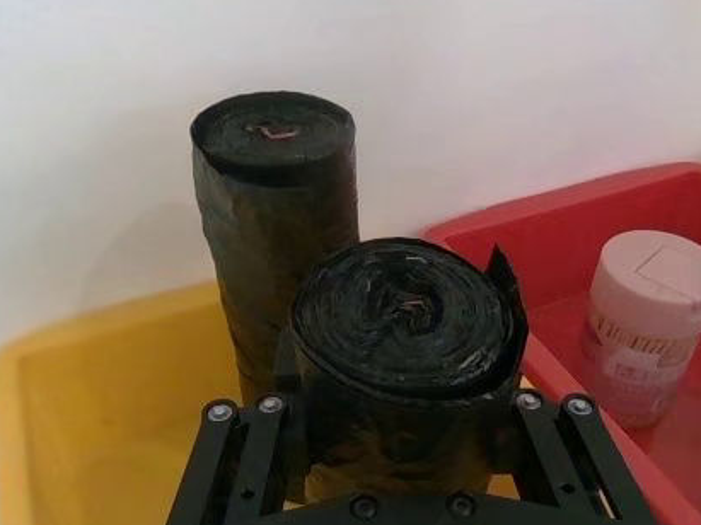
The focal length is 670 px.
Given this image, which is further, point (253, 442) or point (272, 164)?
point (272, 164)

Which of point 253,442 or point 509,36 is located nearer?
point 253,442

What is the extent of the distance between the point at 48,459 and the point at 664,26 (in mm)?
340

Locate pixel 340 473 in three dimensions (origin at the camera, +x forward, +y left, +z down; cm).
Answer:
(15.4, 0.2, 4.9)

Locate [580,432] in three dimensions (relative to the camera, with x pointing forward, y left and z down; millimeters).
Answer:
(145, -51, 38)

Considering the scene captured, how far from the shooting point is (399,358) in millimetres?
144

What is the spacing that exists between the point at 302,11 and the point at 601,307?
17.5cm

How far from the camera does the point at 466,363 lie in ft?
0.469

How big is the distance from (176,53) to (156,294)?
0.335ft

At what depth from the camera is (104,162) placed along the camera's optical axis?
242mm

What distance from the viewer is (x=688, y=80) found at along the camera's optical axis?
14.18 inches

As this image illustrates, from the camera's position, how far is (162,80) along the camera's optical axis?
0.761ft

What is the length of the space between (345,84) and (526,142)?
10.7 cm

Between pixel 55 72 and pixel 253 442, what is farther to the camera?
pixel 55 72

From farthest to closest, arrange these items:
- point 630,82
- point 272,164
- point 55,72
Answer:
point 630,82 > point 55,72 > point 272,164

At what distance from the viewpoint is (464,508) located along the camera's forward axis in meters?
0.117

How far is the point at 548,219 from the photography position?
1.126ft

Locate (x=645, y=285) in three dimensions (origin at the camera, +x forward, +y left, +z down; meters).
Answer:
(0.276, -0.124, 0.010)

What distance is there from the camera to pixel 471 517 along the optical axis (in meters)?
0.115

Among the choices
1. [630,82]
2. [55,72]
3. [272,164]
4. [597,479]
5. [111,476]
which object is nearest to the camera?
[597,479]

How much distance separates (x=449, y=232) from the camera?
323 mm

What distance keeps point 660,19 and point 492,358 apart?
260 mm

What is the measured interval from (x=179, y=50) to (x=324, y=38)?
0.171ft
